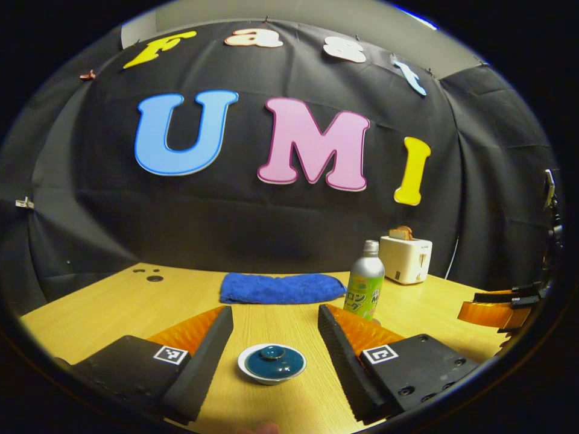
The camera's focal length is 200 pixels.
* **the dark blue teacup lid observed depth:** 15.3 cm.
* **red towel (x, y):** Not in view.
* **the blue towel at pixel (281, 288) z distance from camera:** 48.5 cm.
